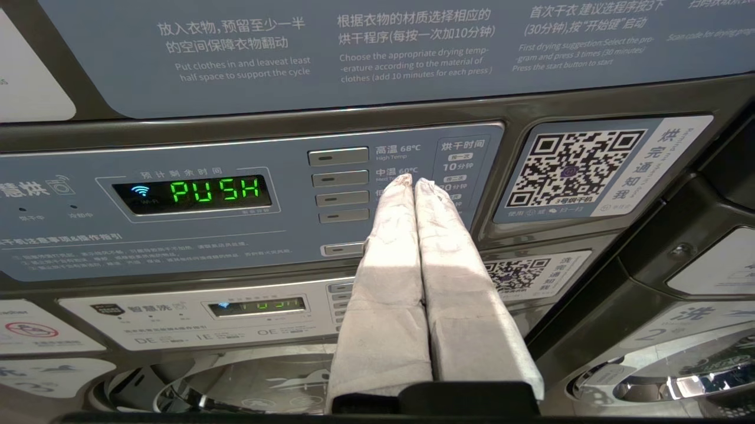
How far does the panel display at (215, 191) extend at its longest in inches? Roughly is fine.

3 in

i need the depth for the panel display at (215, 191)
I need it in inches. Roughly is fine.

7 in

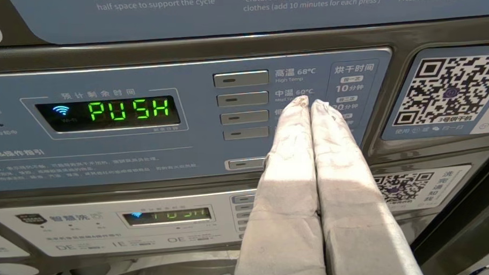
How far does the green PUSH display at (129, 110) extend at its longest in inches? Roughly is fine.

3 in

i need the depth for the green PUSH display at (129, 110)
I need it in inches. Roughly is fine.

7 in

